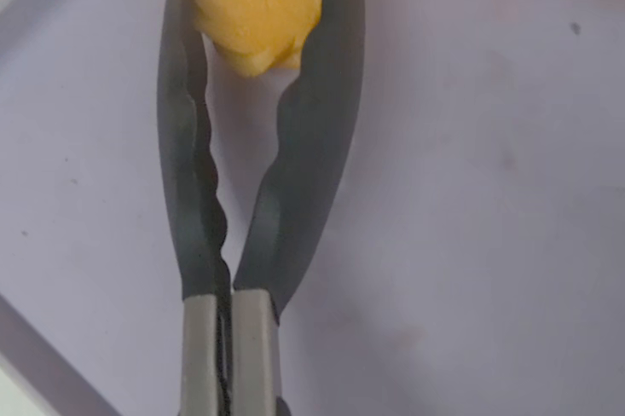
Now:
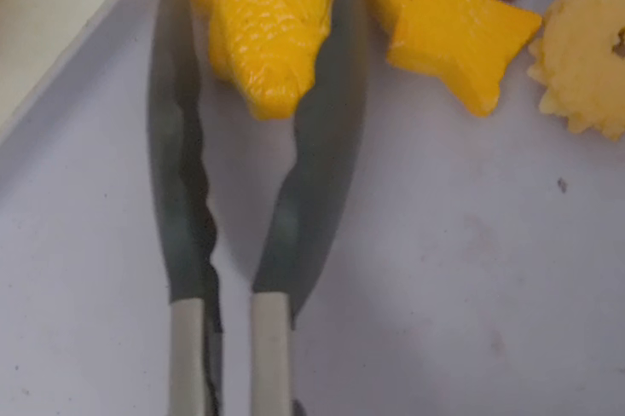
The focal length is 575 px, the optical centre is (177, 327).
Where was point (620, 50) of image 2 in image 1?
out of view
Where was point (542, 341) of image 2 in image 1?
[550, 162]
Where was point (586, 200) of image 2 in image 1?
[596, 44]
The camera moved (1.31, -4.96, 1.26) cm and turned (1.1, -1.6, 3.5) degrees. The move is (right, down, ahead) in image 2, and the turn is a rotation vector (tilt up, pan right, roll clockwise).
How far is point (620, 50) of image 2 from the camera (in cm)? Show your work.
Same point in image 1: out of view, so can't triangulate
Depth by eye ≈ 14.5 cm
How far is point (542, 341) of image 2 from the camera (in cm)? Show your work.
Same point in image 1: (550, 162)
Lens distortion: small, but non-square pixels can throw off triangulation
Depth by eye ≈ 14.5 cm
